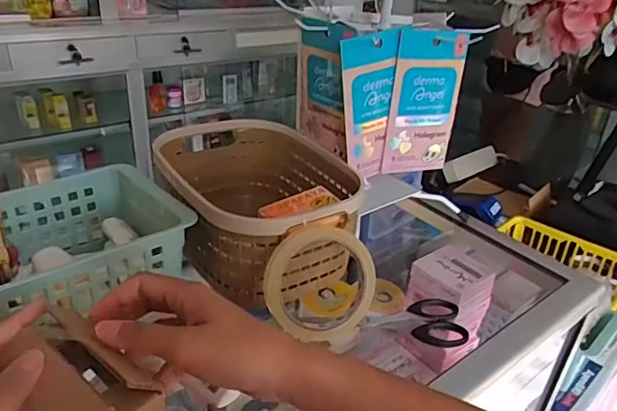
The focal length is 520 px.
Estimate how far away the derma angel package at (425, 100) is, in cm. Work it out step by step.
Edges: (436, 28), (415, 171)
Real span ≈ 14.7 cm
Span in pixels = √((436 - 415)² + (171 - 28)²) = 145 px
Distance from the camera = focal length × real span / span in pixels = 520 × 14.7 / 145 = 52.7 cm
